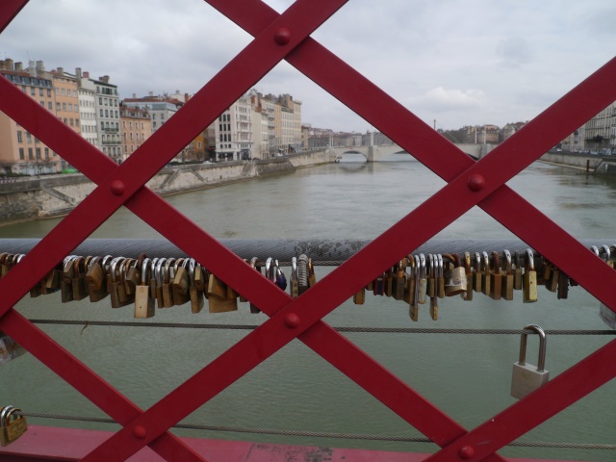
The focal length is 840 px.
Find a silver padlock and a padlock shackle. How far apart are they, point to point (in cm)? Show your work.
Silver padlock: at (527, 371), depth: about 92.8 cm
Padlock shackle: at (541, 346), depth: about 92.6 cm
Offset in the image plane: about 3.0 cm
Depth offset = 92.8 - 92.6 = 0.2 cm
Straight-line distance = sqrt(offset in the image plane^2 + depth offset^2) = sqrt(3.0^2 + 0.2^2) = 3.0 cm
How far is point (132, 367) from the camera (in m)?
1.19
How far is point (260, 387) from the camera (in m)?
1.15
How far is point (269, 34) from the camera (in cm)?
90.7
